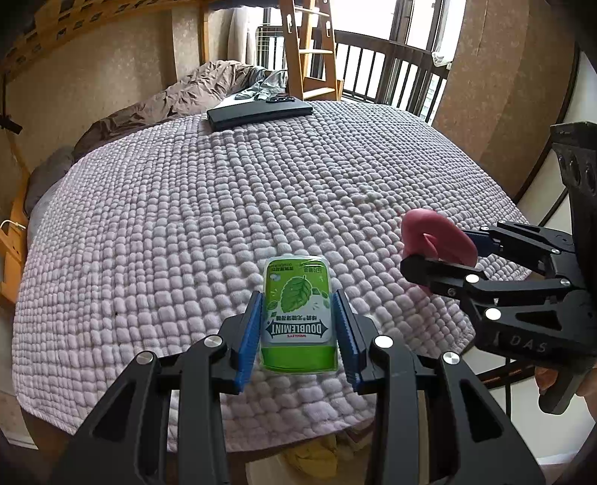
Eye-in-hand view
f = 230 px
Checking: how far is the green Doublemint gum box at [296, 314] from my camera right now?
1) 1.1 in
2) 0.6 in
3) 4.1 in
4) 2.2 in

3) 4.1 in

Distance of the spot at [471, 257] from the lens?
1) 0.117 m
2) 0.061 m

1) 0.117 m

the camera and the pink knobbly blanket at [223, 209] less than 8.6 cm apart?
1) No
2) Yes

1) No

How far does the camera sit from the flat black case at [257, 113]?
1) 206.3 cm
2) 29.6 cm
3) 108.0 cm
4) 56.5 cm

2) 29.6 cm

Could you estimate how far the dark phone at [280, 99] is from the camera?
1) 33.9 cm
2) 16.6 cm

1) 33.9 cm

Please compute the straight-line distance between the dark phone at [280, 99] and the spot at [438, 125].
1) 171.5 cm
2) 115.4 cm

2) 115.4 cm

